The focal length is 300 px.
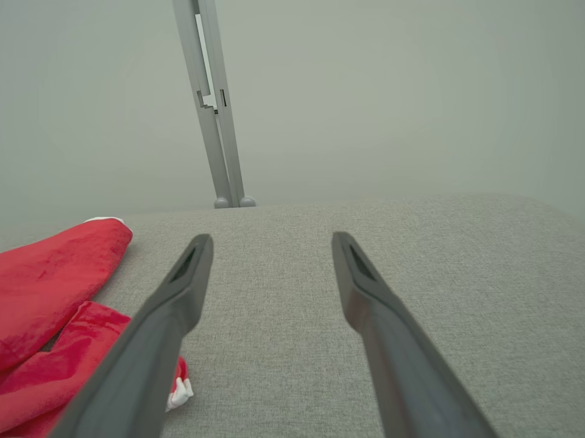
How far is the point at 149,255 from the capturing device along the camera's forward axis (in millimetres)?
352

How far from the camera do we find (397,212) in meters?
0.419

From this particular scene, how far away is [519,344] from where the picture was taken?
0.788ft

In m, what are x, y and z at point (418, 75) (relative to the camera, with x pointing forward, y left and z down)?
(0.618, -0.250, -0.284)

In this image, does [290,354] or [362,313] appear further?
[290,354]

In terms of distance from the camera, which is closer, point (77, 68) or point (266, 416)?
point (266, 416)

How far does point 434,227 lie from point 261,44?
1.538ft

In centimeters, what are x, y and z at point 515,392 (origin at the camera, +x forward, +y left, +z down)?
(21.0, -14.7, 11.5)

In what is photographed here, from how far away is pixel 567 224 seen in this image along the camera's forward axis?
0.383 metres

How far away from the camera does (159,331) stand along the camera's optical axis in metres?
0.068

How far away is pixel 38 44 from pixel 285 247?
70.8 cm

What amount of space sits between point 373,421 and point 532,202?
15.30 inches

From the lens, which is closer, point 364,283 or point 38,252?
point 364,283

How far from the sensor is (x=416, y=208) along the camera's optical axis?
426 millimetres

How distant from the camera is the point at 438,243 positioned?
0.353 m

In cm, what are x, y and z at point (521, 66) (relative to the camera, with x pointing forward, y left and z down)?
(61.4, -44.4, -29.7)

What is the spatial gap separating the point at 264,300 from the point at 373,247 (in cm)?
13.9

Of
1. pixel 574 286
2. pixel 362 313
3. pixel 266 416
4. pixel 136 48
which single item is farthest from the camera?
pixel 136 48

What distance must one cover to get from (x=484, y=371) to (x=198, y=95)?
25.82 inches

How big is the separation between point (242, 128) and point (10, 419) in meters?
0.607

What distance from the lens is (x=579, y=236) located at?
35.7cm

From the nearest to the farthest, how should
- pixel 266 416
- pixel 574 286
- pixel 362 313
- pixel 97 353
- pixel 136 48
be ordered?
pixel 362 313 → pixel 266 416 → pixel 97 353 → pixel 574 286 → pixel 136 48

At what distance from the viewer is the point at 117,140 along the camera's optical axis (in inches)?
27.10
